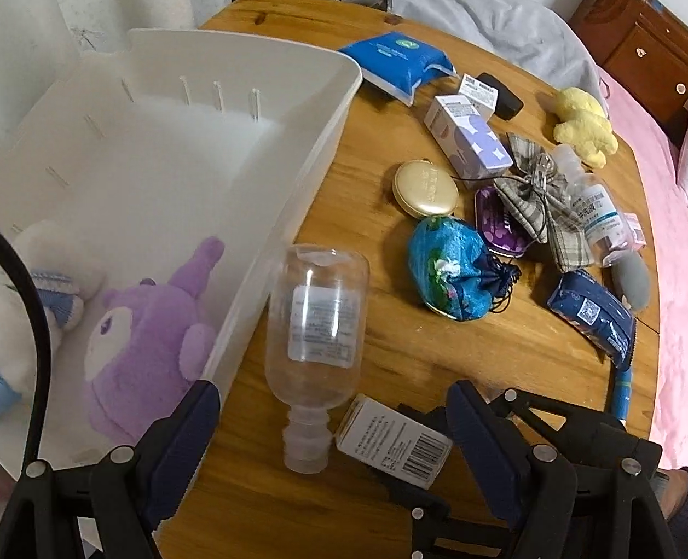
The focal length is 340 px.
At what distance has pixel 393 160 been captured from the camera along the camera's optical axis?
0.927 ft

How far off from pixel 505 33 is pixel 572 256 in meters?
0.618

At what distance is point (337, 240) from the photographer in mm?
252

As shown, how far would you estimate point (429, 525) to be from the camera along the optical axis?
0.480 ft

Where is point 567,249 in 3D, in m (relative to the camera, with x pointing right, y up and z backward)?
(0.183, 0.026, -0.229)

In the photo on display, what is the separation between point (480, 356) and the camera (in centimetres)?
24.0

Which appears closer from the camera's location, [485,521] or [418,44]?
[485,521]

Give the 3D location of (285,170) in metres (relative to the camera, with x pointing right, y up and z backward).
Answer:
(-0.046, 0.087, -0.256)

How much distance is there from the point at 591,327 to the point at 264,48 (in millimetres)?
357

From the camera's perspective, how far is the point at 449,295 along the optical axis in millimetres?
215

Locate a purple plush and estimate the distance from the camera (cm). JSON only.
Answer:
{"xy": [148, 345], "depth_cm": 14.6}

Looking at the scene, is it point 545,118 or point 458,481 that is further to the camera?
point 545,118

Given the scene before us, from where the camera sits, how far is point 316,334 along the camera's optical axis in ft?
0.614

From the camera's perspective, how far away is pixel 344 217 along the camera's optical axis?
259mm

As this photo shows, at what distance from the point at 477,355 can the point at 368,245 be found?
4.72 inches

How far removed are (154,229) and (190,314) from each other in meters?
0.112

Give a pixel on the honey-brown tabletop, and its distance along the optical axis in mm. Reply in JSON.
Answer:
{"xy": [411, 356], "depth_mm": 233}

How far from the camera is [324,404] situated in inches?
7.37
